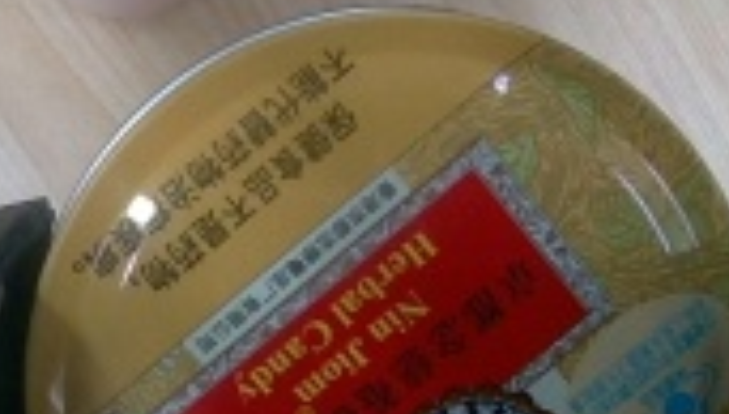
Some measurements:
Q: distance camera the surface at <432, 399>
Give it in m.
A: 0.084 m
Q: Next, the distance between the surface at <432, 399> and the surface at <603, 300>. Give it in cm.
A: 1.8 cm
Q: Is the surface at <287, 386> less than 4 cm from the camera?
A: nope
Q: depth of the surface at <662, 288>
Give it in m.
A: 0.086 m
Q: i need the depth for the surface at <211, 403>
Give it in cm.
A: 8.2 cm
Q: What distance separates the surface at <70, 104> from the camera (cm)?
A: 22.9 cm
